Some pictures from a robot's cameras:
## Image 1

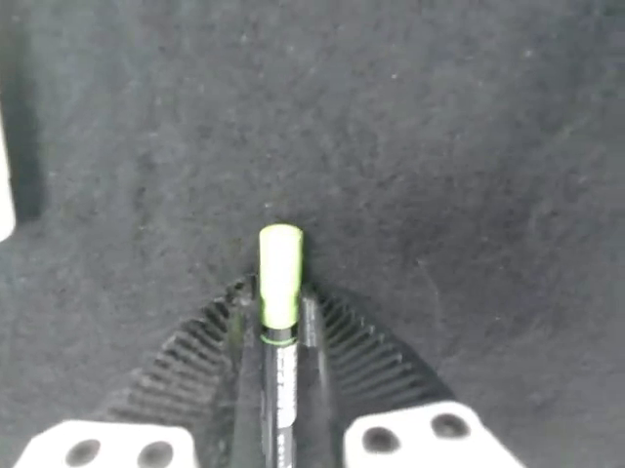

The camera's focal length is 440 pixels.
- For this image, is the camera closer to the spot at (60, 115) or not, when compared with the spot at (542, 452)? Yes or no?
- Yes.
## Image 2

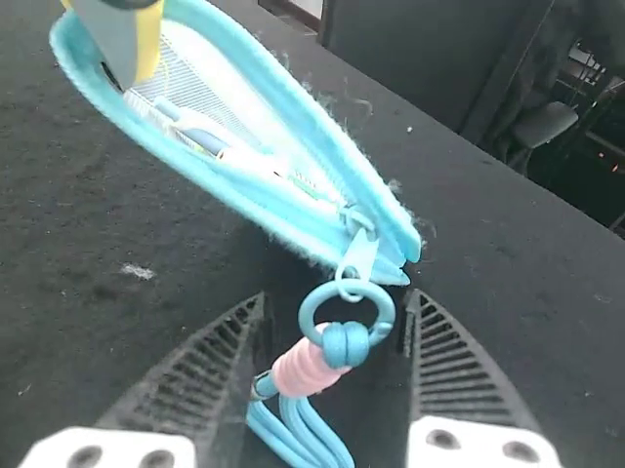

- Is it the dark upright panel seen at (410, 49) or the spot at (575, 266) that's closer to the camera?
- The spot at (575, 266).
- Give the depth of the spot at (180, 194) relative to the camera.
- 11.4 inches.
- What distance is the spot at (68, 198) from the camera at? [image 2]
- 10.5 inches.
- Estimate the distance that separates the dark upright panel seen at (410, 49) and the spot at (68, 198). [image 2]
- 21.4 inches.
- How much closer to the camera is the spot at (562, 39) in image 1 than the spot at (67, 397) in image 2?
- 4.0 inches.
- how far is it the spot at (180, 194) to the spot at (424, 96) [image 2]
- 20.0 inches.
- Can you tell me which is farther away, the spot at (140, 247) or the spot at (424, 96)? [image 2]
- The spot at (424, 96).
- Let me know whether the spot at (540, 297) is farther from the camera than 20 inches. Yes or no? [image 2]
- No.
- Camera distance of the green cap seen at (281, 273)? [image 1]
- 4.4 inches.
